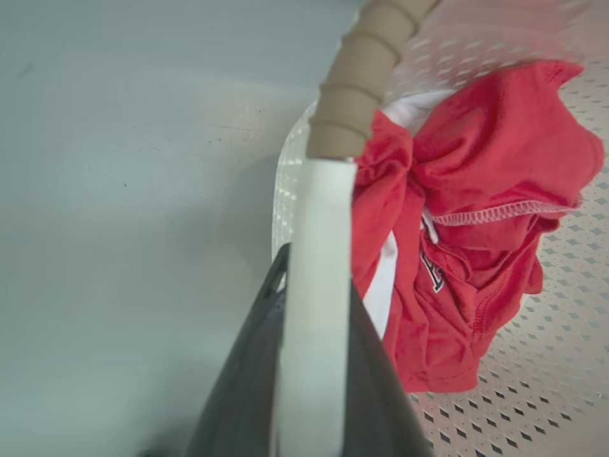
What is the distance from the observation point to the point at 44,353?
0.548ft

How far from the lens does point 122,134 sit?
168 millimetres

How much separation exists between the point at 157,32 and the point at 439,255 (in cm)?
19.8

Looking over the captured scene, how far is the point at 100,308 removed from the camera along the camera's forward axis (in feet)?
0.569

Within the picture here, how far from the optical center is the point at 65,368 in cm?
17.2

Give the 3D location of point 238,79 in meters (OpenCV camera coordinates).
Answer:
(-0.038, -0.086, 0.182)

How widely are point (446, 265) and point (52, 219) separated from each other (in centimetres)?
21.8

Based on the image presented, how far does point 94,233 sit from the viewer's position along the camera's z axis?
0.553ft

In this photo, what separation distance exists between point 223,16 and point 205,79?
0.037 meters

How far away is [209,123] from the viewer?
0.180 m

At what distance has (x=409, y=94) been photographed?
17.7 centimetres

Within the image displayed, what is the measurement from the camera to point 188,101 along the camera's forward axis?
0.176 m

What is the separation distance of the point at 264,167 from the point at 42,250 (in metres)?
0.129

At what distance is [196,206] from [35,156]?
8.3cm

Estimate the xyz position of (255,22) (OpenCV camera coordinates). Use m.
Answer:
(-0.028, -0.119, 0.182)

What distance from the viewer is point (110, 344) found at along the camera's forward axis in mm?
178

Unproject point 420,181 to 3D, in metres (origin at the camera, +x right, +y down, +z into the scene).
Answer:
(0.058, -0.023, 0.155)

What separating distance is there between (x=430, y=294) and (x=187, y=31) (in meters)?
0.201
